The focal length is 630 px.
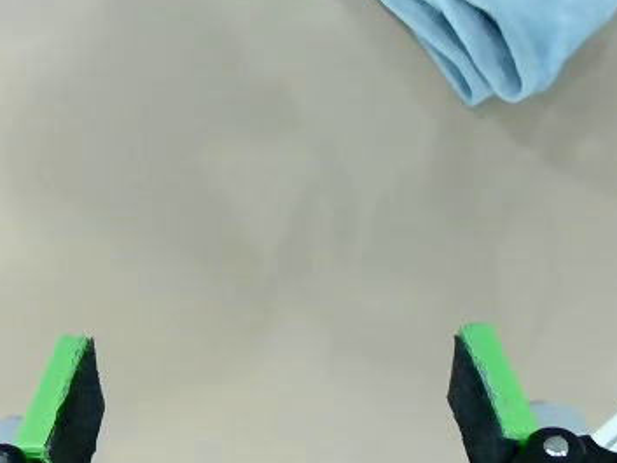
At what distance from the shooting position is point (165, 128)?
0.417 m

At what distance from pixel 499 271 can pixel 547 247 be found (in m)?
0.041

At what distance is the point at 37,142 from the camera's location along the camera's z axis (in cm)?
41.2

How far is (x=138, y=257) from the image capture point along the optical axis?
1.365ft

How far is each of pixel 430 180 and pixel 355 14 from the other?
0.127 meters

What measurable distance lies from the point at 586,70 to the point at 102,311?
0.389 meters

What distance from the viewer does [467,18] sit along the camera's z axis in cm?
42.4

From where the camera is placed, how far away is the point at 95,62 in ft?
1.358

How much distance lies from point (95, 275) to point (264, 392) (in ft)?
0.457

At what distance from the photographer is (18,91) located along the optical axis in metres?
0.411

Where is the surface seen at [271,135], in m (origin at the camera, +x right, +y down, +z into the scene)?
(-0.024, -0.064, 0.421)

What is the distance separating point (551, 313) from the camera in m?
0.432

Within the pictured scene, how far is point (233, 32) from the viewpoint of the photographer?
41.9 cm

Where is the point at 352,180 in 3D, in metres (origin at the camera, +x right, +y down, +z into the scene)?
(0.029, -0.034, 0.424)

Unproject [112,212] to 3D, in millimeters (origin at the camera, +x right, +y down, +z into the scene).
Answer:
(-132, -12, 415)

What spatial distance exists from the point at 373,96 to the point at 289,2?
88 mm

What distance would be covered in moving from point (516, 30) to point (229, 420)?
0.336m

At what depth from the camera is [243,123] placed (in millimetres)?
420
